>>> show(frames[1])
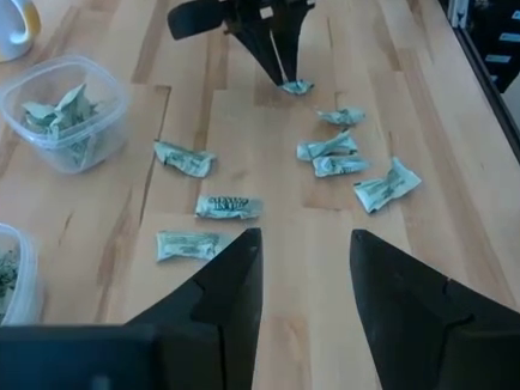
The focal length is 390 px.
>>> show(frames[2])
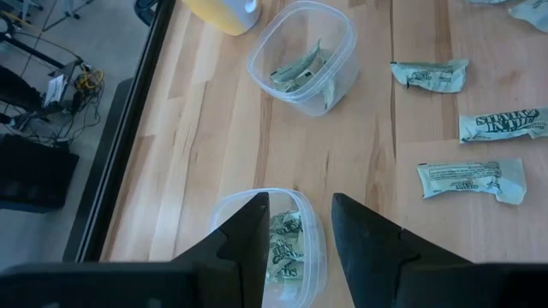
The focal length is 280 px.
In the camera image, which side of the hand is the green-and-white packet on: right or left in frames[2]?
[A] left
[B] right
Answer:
B
